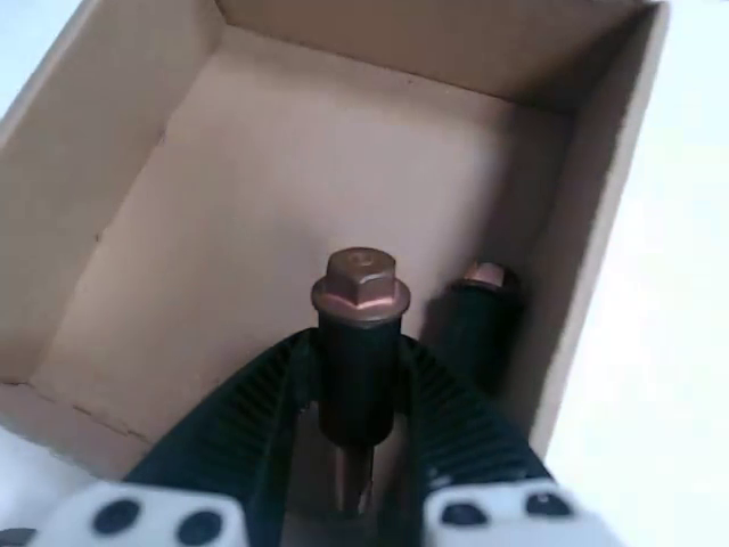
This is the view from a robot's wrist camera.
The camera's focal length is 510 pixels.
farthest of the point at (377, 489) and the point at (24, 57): the point at (24, 57)
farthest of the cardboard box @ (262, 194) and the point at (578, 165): the cardboard box @ (262, 194)
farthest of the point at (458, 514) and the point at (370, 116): the point at (370, 116)
